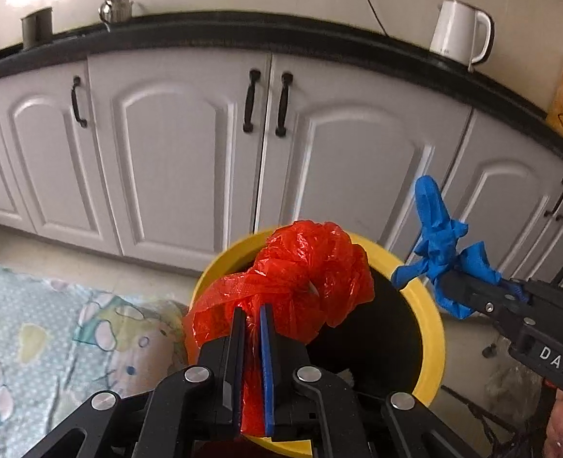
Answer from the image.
Operator: Quick one: depth of the surface at column 193, row 54? Use mm. Roughly is fine.
Robot: 464
Operator: Quick one: depth of the crumpled red plastic bag at column 298, row 282? Use mm. Roughly is fine.
Robot: 139
Operator: Quick one: depth of the patterned cloth at column 22, row 326? Use mm. Roughly is fine.
Robot: 162
Operator: Quick one: depth of the surface at column 174, row 364? Use mm. Roughly is fine.
Robot: 201
Operator: Quick one: depth of the yellow-rimmed trash bin at column 429, row 326? Use mm. Roughly is fine.
Robot: 296
Operator: Quick one: depth of the surface at column 228, row 155? Use mm. Roughly is fine.
Robot: 596
Operator: Tell me: the surface at column 49, row 366 or the surface at column 195, row 431, which is nearer the camera?
Robot: surface at column 195, row 431
Operator: How far back from the lens is the surface at column 93, row 205? Use mm. Roughly is fine.
Robot: 710
